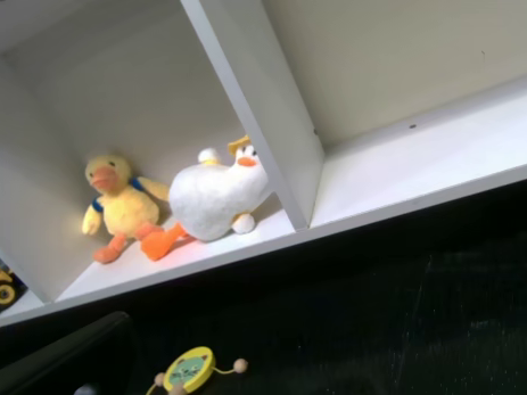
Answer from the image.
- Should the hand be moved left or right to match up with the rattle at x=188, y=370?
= left
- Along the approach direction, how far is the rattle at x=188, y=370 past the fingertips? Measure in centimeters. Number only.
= 16
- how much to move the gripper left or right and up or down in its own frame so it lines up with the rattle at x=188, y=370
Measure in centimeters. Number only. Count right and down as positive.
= [-12, 22]
